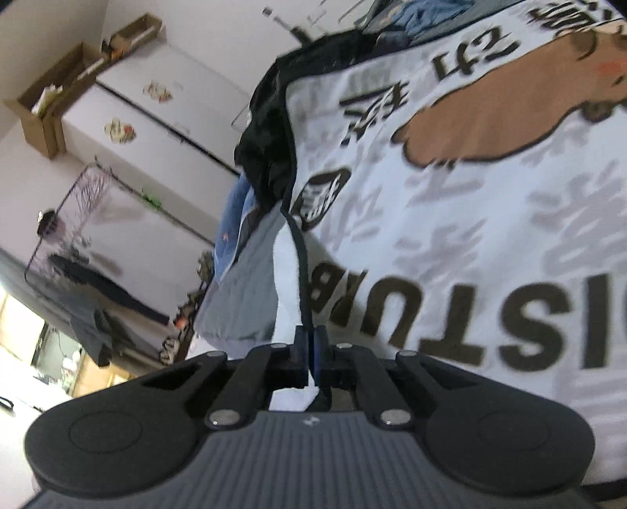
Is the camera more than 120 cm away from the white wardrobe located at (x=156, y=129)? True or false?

True

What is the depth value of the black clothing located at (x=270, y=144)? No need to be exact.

53 cm

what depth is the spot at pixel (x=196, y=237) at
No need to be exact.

222 cm

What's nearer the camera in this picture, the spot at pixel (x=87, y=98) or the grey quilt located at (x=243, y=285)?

The grey quilt located at (x=243, y=285)

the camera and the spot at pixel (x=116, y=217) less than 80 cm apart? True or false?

False

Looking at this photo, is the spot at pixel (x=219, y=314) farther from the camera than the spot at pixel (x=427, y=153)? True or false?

True

